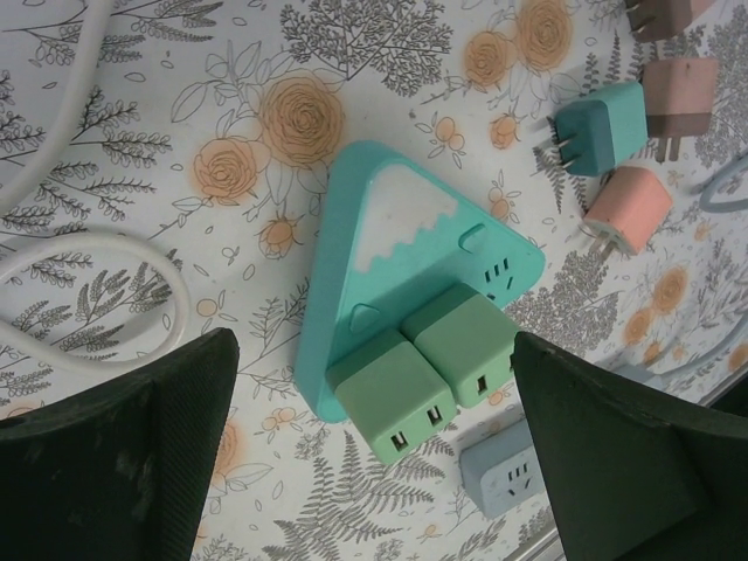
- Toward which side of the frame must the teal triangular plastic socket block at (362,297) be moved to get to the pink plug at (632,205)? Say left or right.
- right
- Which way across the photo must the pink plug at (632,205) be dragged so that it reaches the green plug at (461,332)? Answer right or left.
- left
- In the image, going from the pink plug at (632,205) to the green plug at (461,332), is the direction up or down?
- down
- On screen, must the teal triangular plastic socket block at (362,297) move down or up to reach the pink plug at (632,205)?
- up
